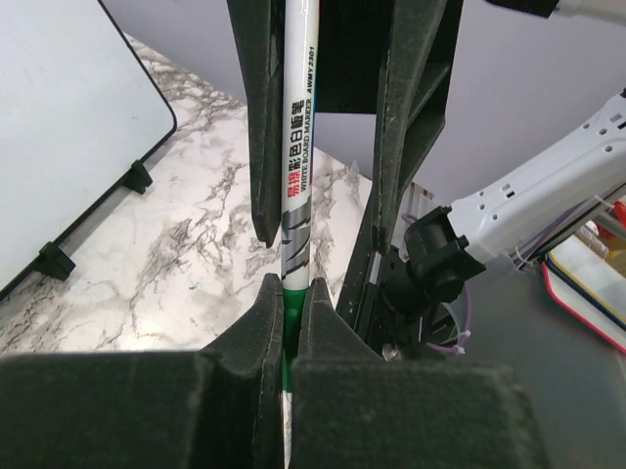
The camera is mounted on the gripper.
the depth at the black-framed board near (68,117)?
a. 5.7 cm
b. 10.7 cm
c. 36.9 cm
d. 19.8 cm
c
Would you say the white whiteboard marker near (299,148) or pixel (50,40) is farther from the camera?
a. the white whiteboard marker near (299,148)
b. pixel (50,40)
b
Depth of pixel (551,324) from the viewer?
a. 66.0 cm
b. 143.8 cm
a
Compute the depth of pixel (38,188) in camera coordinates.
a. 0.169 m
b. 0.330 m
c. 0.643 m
b
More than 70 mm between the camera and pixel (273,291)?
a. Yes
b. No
a
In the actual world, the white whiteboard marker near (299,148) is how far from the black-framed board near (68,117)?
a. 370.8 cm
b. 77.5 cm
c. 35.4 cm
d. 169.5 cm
c
